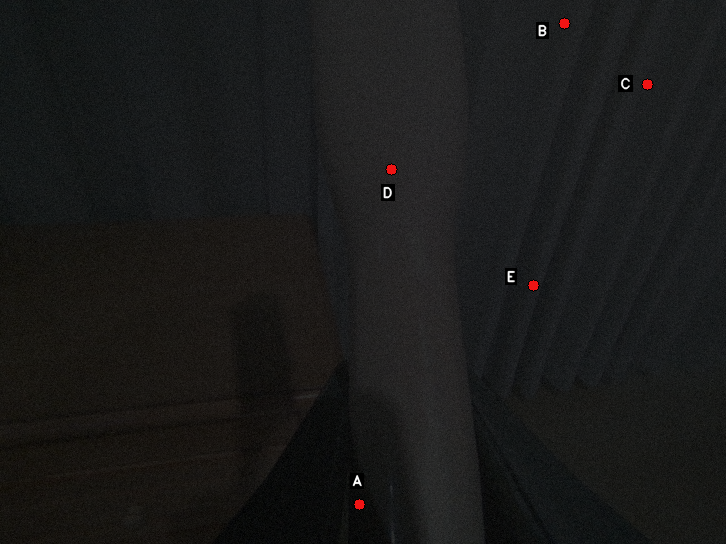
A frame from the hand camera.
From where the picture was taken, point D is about 92 mm away.
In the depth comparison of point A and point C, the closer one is point A.
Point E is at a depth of 921 mm.
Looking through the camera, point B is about 647 mm away.
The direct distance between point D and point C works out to 844 mm.
